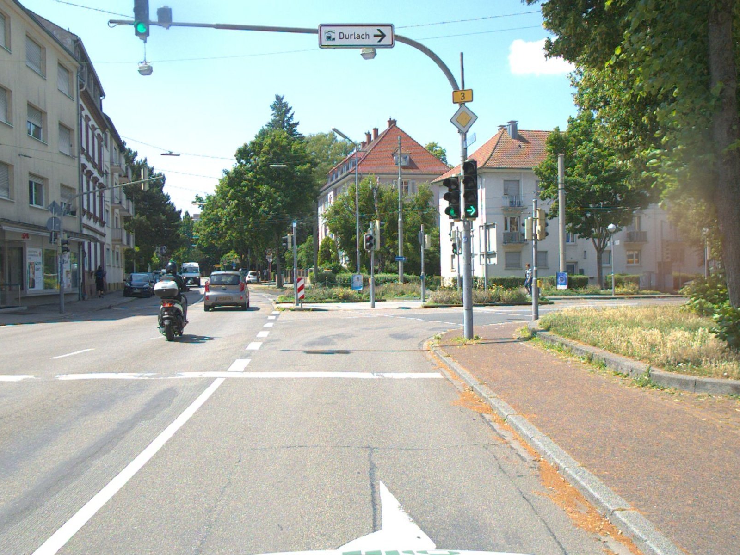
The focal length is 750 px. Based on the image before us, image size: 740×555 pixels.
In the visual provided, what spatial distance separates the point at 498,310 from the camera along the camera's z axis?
1055 inches

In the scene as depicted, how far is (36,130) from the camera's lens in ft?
116

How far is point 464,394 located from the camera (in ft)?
29.7

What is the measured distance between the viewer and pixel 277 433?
6.93 meters

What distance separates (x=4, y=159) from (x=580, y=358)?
2683cm

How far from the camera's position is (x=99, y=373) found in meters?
10.8

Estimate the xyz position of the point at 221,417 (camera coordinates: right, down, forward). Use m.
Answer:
(-1.52, 1.38, 7.68)

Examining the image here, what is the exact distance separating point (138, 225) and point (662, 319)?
6533 cm

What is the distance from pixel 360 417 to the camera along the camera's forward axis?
775 cm

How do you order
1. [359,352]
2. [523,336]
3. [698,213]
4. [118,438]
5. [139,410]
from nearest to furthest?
1. [118,438]
2. [139,410]
3. [698,213]
4. [359,352]
5. [523,336]

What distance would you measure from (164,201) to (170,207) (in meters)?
1.76

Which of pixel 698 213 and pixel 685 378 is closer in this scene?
pixel 685 378

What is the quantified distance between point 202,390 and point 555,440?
4.71m

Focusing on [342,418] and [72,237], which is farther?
[72,237]

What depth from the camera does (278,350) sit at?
13.7 metres

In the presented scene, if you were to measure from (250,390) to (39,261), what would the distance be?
2699 centimetres

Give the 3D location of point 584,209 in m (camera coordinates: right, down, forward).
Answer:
(15.47, -4.64, 53.90)

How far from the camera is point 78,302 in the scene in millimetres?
38105

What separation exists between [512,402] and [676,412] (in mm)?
1687

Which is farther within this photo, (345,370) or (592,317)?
(592,317)

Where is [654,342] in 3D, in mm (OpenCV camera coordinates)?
(4346, 953, 11481)

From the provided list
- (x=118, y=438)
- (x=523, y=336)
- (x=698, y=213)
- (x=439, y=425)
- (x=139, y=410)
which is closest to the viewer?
(x=118, y=438)

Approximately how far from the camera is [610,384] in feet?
29.8
